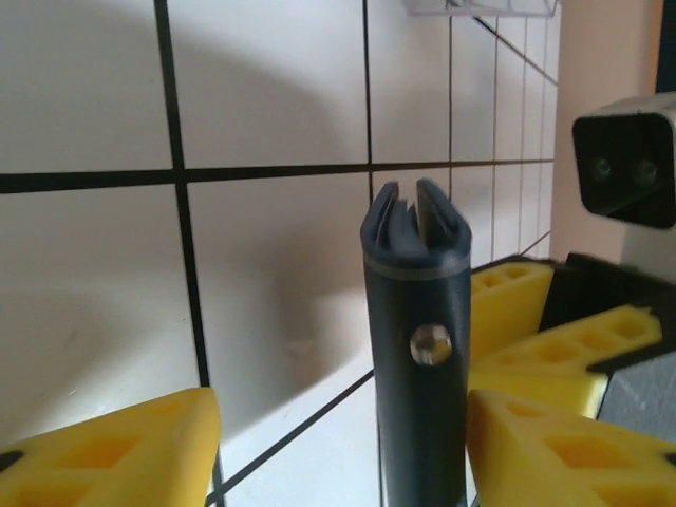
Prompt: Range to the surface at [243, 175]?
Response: Around 0.132 metres.

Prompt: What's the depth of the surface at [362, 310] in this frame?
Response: That's 0.197 metres.

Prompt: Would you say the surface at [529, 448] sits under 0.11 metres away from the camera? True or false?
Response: True.

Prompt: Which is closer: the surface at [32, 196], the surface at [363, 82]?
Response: The surface at [32, 196] is closer to the camera.

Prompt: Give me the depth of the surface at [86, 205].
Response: Maybe 0.095 metres.

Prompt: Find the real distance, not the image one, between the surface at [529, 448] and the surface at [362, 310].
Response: That's roughly 0.133 metres.

